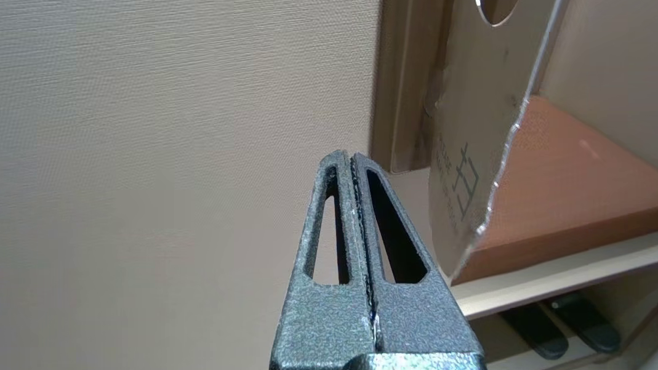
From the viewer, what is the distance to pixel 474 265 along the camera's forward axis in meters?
0.662

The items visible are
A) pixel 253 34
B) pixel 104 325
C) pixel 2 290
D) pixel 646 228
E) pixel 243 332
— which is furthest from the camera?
pixel 646 228

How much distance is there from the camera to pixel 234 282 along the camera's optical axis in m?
0.304

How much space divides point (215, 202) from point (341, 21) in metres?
0.133

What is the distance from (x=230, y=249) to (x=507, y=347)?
0.921 m

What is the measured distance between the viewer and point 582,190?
0.755m

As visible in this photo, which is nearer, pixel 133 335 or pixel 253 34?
pixel 253 34

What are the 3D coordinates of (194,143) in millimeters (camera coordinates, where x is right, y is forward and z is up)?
(-78, 226, 24)

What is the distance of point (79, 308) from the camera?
0.265 meters

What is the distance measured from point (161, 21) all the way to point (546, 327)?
3.563 ft

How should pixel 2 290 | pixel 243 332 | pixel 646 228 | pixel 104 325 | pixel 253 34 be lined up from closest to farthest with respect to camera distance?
pixel 253 34 → pixel 2 290 → pixel 104 325 → pixel 243 332 → pixel 646 228

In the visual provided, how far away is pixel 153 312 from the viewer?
0.958ft

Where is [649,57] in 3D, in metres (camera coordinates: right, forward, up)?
(0.627, 0.799, 0.250)

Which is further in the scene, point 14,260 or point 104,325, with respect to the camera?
point 104,325

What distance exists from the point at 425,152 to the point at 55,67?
21.6 cm

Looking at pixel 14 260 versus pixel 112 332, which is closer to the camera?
pixel 14 260

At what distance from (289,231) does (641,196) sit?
0.756 metres

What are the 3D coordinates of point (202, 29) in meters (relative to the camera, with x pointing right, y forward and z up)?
(-0.062, 0.193, 0.077)

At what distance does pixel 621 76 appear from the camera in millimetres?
858

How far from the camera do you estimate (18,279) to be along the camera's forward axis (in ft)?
0.773

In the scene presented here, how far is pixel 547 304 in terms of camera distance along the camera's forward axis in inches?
40.96

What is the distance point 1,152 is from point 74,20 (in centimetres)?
7.9

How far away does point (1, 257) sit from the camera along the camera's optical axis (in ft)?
0.733
